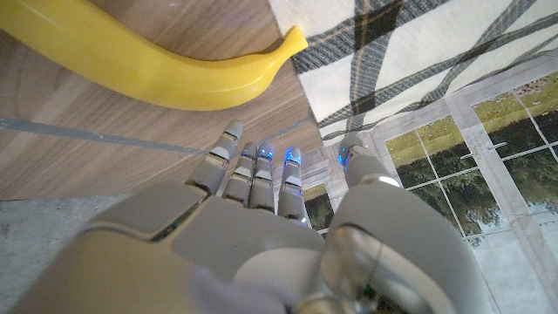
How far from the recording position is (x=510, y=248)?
419mm

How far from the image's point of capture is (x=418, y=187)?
0.489m

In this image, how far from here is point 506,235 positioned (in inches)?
16.64

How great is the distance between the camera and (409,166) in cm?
49.9

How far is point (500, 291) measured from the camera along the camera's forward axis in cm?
42.3

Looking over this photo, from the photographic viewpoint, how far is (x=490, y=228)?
43.4 cm

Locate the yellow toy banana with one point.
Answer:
(148, 61)

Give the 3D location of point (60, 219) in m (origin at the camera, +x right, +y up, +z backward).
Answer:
(-0.370, -0.085, -0.324)

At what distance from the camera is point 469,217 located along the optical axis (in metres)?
0.449

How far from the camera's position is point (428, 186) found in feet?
1.580
